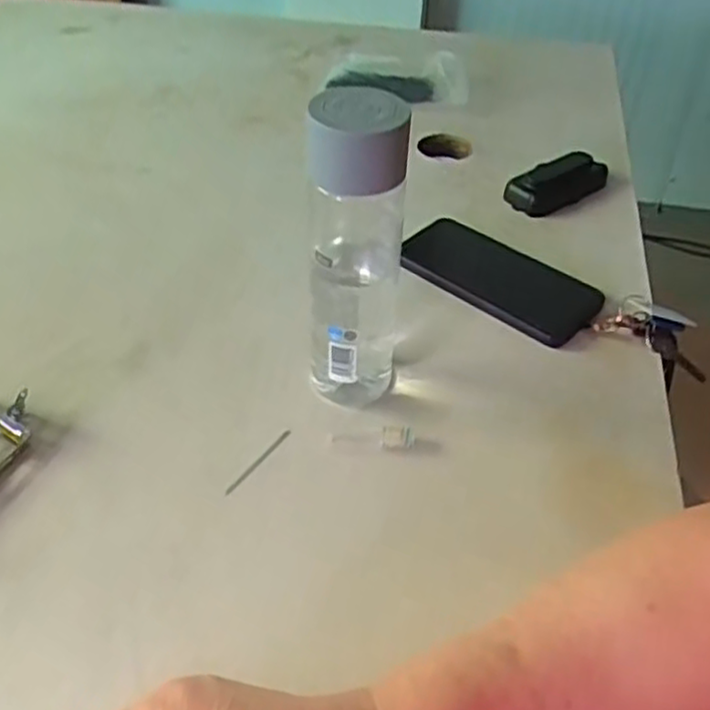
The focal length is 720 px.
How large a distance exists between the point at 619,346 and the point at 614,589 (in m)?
0.27

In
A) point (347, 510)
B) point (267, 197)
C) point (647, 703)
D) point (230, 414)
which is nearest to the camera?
point (647, 703)

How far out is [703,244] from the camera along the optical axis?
2.43 meters

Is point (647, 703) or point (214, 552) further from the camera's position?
point (214, 552)

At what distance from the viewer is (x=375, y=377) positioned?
517 mm

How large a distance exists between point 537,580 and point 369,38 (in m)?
0.81

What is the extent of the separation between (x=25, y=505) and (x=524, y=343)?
36.2 cm

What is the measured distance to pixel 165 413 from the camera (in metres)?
0.49

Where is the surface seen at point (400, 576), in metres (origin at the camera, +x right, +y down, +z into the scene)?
(0.026, 0.126, 0.412)

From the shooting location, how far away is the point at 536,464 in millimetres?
467

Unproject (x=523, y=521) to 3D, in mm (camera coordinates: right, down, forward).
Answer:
(101, 100, 433)

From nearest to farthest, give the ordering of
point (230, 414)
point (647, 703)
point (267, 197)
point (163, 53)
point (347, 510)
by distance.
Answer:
point (647, 703)
point (347, 510)
point (230, 414)
point (267, 197)
point (163, 53)

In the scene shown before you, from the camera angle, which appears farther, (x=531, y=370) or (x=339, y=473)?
(x=531, y=370)

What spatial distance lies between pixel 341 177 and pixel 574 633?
9.64 inches

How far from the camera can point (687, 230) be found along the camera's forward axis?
2.50 m

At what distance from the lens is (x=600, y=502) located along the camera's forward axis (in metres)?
0.44

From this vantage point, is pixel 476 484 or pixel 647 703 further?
pixel 476 484

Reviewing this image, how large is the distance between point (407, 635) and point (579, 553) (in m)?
0.11

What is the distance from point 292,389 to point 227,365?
0.166ft

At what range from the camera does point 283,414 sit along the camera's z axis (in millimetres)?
488

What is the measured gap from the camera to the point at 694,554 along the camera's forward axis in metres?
0.34

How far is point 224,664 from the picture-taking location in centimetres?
37.7

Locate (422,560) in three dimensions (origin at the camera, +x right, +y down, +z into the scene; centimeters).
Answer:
(3.9, 11.9, 41.9)
